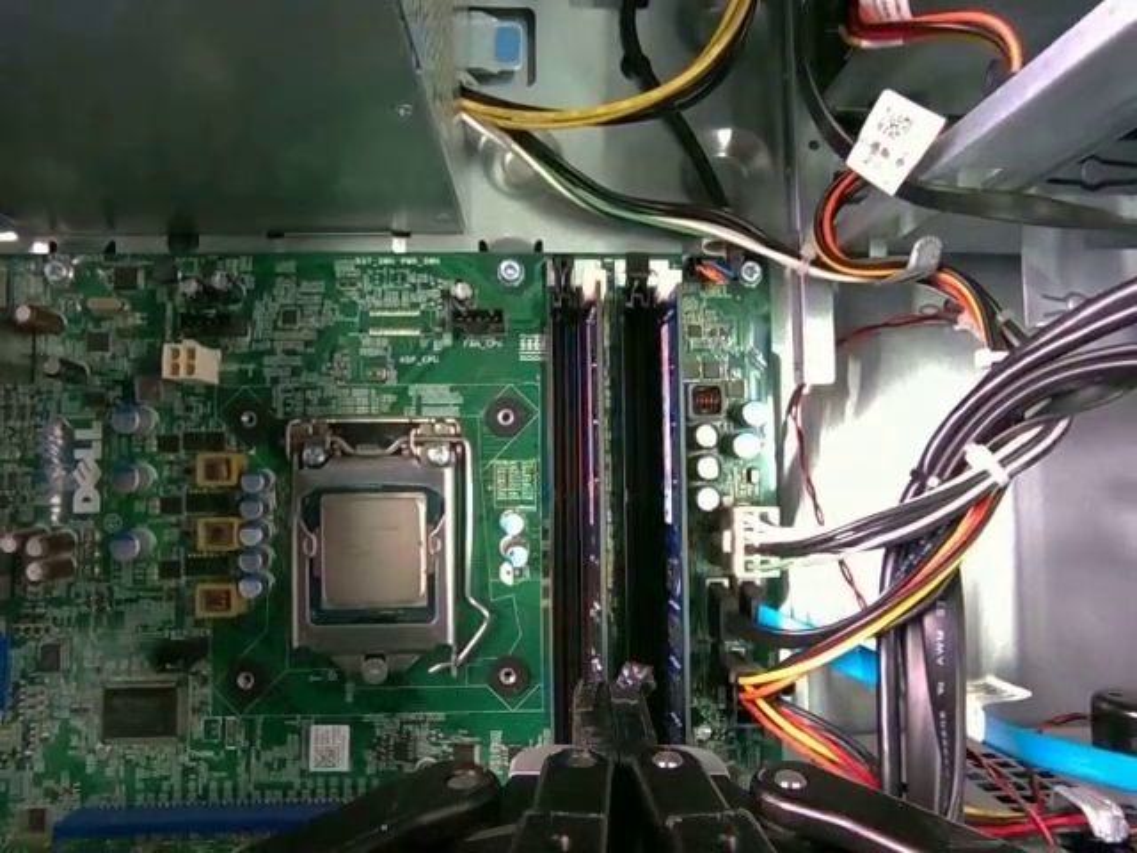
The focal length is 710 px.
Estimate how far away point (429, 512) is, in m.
0.202
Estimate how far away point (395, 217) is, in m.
0.206
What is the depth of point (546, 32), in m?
0.227
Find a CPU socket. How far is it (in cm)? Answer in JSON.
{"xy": [381, 487], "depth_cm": 20.1}
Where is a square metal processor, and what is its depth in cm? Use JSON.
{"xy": [373, 534], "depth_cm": 20.0}
